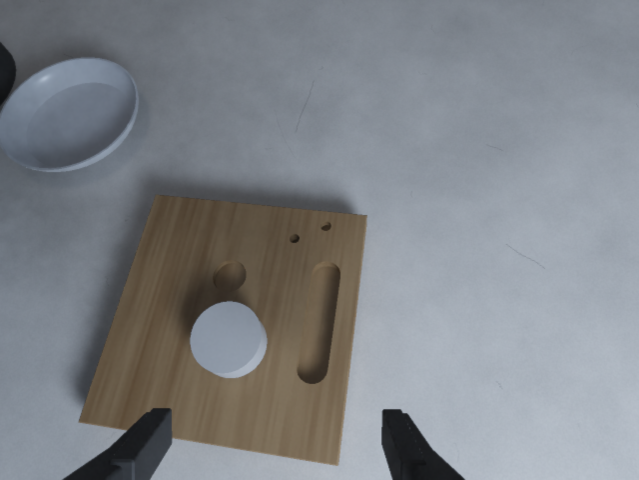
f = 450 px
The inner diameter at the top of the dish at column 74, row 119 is 81 millimeters.
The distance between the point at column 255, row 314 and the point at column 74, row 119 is 184 millimeters.
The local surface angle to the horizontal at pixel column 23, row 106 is 52 deg.
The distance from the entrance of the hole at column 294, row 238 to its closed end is 7 millimeters.
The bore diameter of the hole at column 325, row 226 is 5 millimeters.
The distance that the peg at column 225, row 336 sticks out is 14 millimeters.
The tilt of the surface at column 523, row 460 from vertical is 90 deg.
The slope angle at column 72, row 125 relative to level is 0 deg.
